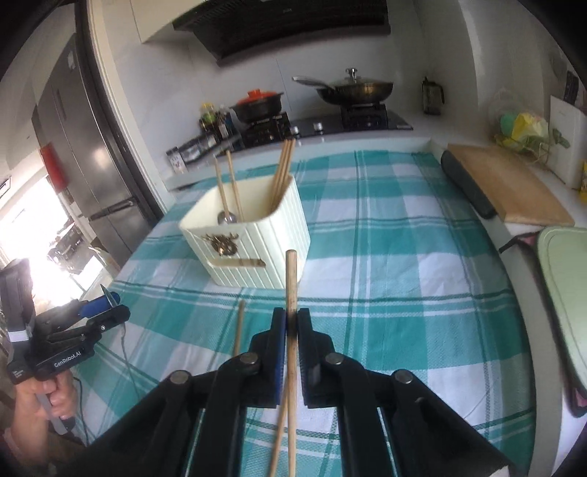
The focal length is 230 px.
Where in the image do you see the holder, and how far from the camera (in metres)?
[257, 253], 0.285 metres

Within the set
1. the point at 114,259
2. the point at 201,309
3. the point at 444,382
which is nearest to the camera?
the point at 444,382

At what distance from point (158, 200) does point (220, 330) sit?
78.7cm

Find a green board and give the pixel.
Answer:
[565,294]

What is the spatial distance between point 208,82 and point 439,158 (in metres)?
1.247

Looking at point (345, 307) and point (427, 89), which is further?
point (427, 89)

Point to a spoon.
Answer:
[230,218]

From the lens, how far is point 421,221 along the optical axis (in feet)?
1.159

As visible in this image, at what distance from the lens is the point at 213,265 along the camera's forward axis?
0.334 metres

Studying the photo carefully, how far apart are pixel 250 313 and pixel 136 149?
83.0 centimetres

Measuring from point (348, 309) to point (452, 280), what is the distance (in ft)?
0.514

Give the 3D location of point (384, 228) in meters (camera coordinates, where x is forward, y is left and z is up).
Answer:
(0.366, -0.164, 0.044)

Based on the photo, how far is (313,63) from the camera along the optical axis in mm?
832

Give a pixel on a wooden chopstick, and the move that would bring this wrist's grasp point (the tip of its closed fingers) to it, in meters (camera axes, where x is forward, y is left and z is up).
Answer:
(291, 272), offset (0.009, 0.000, 0.025)

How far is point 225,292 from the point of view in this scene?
356 mm

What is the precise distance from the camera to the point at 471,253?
0.892 feet

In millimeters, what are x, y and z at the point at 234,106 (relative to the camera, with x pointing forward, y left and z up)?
(800, 236, 631)

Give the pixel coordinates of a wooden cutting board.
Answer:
(510,191)

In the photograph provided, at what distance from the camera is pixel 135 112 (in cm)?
62.2

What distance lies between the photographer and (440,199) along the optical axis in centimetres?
38.6

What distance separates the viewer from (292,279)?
0.136 meters

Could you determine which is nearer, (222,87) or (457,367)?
(457,367)
